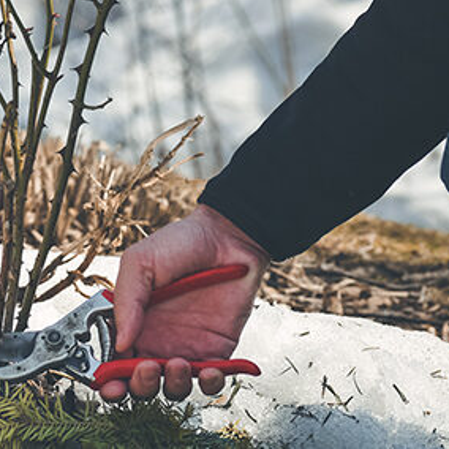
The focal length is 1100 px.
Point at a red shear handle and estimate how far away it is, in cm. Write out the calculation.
Pixel: (196, 367)
Edge pixels: (95, 372), (256, 365)
Size in the image = √((256 - 95)² + (372 - 365)²) = 161 px
True size ≈ 10.9 cm
Depth = focal length × true size / size in the image = 1100 × 10.9 / 161 = 74.5 cm
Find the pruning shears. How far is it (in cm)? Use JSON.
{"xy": [79, 350], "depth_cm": 77.6}
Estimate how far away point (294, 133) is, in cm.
82.3
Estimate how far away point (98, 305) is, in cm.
79.8
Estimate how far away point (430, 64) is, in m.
0.79
